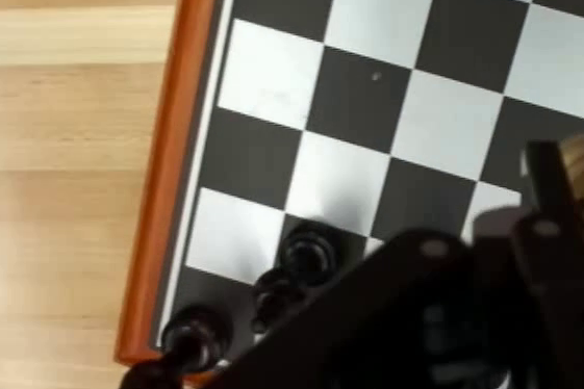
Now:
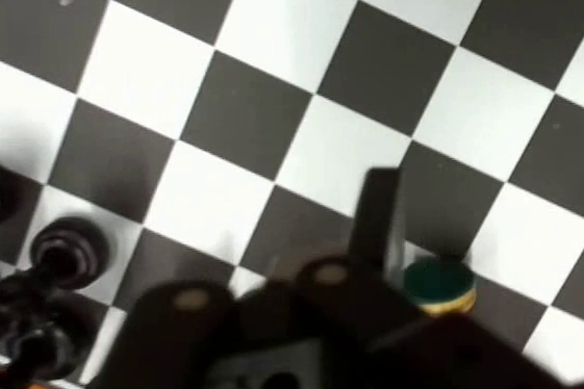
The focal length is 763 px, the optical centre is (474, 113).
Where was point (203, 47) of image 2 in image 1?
[494, 96]
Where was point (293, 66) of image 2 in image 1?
[573, 100]
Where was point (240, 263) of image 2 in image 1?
hidden
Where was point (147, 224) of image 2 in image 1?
hidden
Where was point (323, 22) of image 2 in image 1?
out of view
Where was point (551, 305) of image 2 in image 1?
out of view
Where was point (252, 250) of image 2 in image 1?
hidden
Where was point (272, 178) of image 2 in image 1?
hidden
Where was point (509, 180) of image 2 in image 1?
out of view
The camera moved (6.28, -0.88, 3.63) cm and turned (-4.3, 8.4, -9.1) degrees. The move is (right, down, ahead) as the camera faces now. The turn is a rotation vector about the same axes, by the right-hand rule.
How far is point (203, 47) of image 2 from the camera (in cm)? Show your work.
Match in image 1: (494, 96)
Lens distortion: small
Without the rotation = (494, 96) rotated by (4.3, -8.4, 9.1) degrees = (389, 33)
Shift in x = 389 - 203 = 186 px
Pixels from centre = 389 - 474 = -85 px
Depth = (focal length * move right - pixels from centre * move ahead) / shift = (763 * 6.28 - (-85) * 3.63) / 186 = (4791.64 - (-308.55)) / 186 = 5100.19 / 186 = 27.4 cm
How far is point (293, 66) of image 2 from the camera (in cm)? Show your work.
Match in image 1: (573, 100)
Lens distortion: small
Without the rotation = (573, 100) rotated by (4.3, -8.4, 9.1) degrees = (466, 50)
Shift in x = 466 - 293 = 173 px
Pixels from centre = 466 - 474 = -8 px
Depth = (focal length * move right - pixels from centre * move ahead) / shift = (763 * 6.28 - (-8) * 3.63) / 173 = (4791.64 - (-29.04)) / 173 = 4820.68 / 173 = 27.9 cm
